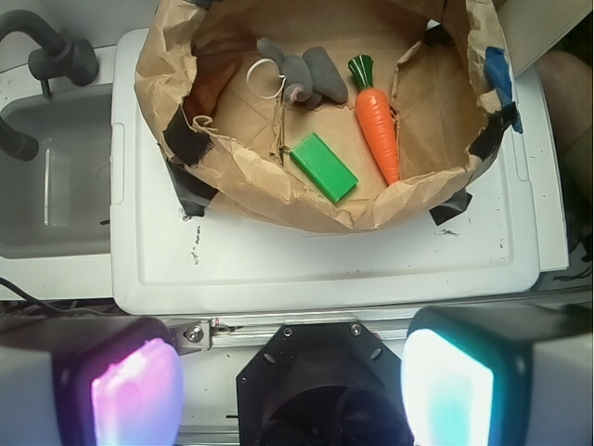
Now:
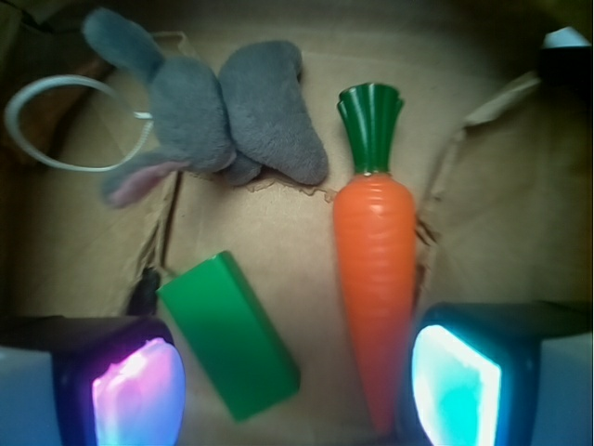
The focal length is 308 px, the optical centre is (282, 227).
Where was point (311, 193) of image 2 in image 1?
[342, 107]
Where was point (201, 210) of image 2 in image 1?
[296, 123]
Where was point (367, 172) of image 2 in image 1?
[366, 88]
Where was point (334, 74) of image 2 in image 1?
[340, 58]
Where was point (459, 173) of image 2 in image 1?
[401, 87]
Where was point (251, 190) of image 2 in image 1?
[316, 111]
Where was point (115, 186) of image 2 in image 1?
[290, 92]
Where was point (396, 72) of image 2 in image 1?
[366, 53]
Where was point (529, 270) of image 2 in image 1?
[441, 121]
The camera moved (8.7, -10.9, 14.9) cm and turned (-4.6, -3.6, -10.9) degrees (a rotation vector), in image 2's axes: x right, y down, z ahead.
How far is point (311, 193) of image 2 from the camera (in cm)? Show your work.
In image 1: (342, 107)
Lens distortion: small
Without the rotation = (342, 107) rotated by (4.6, 3.6, 10.9) degrees = (390, 92)
Parallax in y = 92 - 193 = -101 px
Pixels from centre = 92 - 227 = -135 px
Depth = (focal length * move down - pixels from centre * move ahead) / parallax = (308 * (-10.9) - (-135) * 14.9) / (-101) = (-3357.2 - (-2011.5)) / (-101) = -1345.7 / (-101) = 13.3 cm
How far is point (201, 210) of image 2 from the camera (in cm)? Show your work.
In image 1: (296, 123)
Lens distortion: small
Without the rotation = (296, 123) rotated by (4.6, 3.6, 10.9) degrees = (339, 101)
Parallax in x = 339 - 201 = 138 px
Pixels from centre = 339 - 282 = 57 px
Depth = (focal length * move right - pixels from centre * move ahead) / parallax = (308 * 8.7 - 57 * 14.9) / 138 = (2679.6 - 849.3) / 138 = 1830.3 / 138 = 13.3 cm
